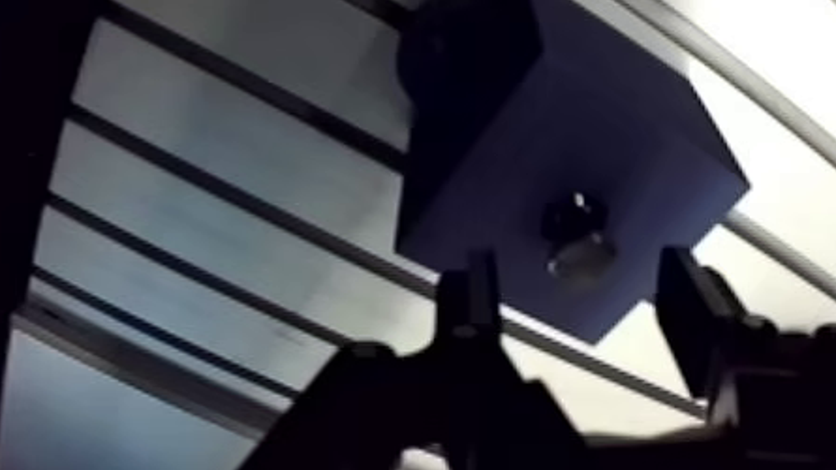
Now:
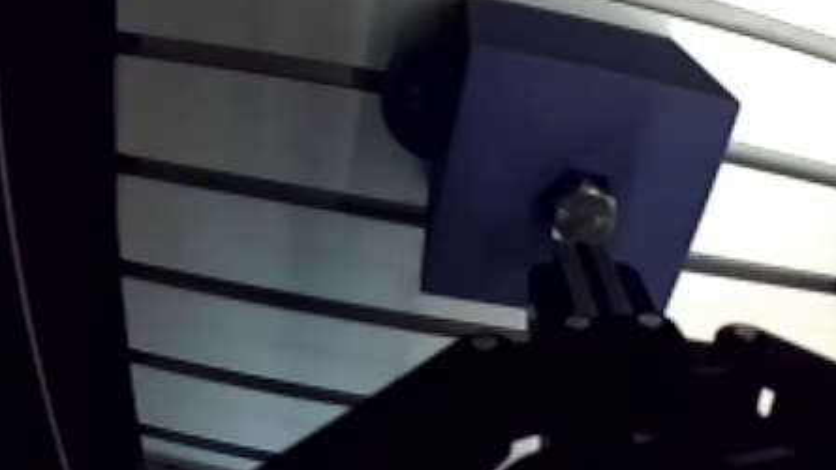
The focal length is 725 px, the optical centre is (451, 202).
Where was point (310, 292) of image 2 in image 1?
[253, 191]
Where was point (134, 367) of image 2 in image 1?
[47, 209]
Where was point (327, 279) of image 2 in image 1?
[275, 184]
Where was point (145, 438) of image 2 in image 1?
[33, 280]
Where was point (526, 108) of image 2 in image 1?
[566, 124]
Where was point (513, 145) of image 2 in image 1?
[539, 152]
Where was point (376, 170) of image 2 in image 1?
[364, 99]
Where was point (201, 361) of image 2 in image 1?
[118, 223]
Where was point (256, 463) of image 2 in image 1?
[135, 332]
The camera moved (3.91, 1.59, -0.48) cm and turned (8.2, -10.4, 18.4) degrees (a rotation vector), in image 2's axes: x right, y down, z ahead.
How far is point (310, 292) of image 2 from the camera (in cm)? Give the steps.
Match in image 1: (253, 191)
Lens distortion: small
Corrected for the turn = (253, 191) rotated by (-8.2, 10.4, -18.4) degrees = (408, 334)
Disparity in x = 408 − 310 = 98 px
Pixels from centre = 408 − 451 = -43 px
Depth = (focal length × move right − pixels from centre × move ahead) / disparity = (725 × 3.91 − (-43) × (-0.48)) / 98 = (2834.75 − 20.64) / 98 = 2814.11 / 98 = 28.7 cm
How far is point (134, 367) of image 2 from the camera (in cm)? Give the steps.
Match in image 1: (47, 209)
Lens distortion: too large to triangulate
Depth by eye ≈ 31.3 cm
